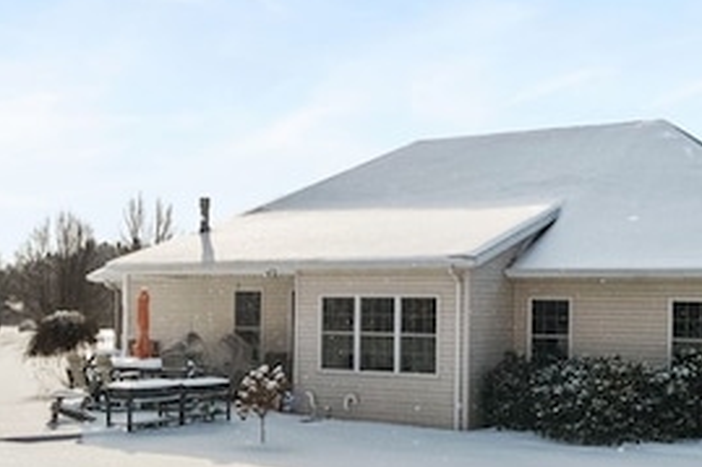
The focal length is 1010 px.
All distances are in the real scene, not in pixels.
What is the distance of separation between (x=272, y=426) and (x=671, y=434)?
6.38m

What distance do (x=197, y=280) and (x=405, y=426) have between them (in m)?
6.02

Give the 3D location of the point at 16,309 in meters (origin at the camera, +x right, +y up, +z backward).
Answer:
(-19.06, -4.42, -60.16)

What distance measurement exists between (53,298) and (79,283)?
171 centimetres

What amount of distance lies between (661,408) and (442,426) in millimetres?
3657

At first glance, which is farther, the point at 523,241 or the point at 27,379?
the point at 27,379

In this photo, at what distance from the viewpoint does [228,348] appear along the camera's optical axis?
19534mm

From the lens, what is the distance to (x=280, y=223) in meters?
21.6

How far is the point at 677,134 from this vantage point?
21100mm

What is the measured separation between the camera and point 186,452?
14.0 m

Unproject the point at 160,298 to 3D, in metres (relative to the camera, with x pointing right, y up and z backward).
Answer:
(-3.87, -1.35, -21.17)

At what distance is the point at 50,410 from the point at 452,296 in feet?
25.0

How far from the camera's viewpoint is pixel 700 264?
1541 centimetres

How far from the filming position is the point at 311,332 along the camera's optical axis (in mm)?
18144

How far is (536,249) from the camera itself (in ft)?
58.1

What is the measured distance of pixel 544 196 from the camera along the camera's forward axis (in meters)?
20.0

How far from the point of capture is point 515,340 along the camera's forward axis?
57.6 feet

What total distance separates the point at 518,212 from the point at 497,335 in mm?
2811

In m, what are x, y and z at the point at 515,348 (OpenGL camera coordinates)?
(2.90, -2.02, -17.51)
